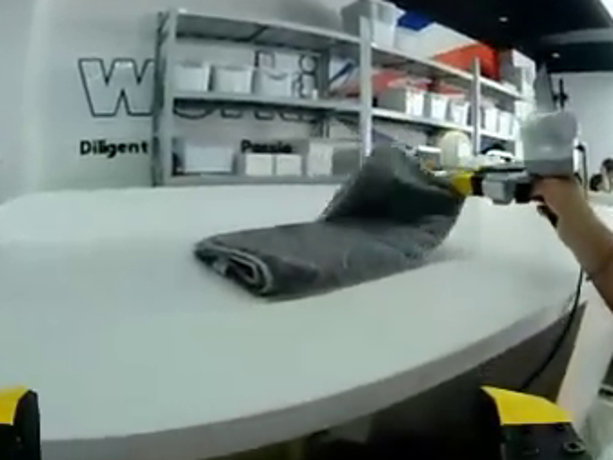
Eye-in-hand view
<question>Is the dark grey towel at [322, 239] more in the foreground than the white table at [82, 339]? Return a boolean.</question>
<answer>False</answer>
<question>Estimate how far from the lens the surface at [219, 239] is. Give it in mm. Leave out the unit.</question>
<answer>392</answer>
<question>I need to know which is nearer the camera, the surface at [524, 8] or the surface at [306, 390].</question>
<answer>surface at [306, 390]</answer>
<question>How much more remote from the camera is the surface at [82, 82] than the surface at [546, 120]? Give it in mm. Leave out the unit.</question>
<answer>1998</answer>
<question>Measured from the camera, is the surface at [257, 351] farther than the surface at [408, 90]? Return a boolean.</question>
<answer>False</answer>
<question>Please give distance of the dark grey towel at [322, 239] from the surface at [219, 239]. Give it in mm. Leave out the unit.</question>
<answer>109</answer>
